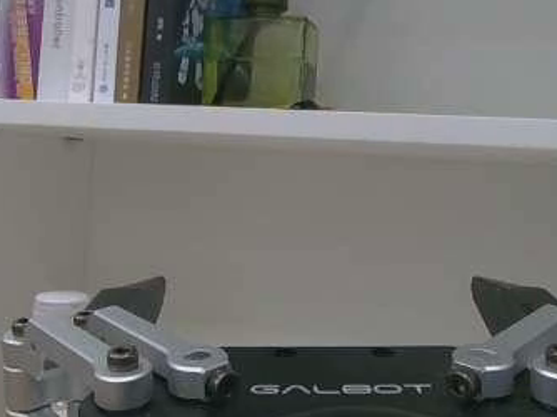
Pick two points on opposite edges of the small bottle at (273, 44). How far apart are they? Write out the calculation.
Real size ≈ 9.4 cm
Opposite edges: (206, 42), (317, 46)
Size in the image = √((317 − 206)² + (46 − 42)²) = 111 px
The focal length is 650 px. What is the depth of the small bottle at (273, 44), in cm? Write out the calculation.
Depth = focal length × real size / size in the image = 650 × 9.4 / 111 = 55.0 cm
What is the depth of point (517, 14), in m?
0.62
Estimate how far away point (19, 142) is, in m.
0.57
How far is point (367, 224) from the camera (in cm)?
63.3
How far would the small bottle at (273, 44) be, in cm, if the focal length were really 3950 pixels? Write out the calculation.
Depth = focal length × real size / size in the image = 3950 × 9.4 / 111 = 334.5 cm
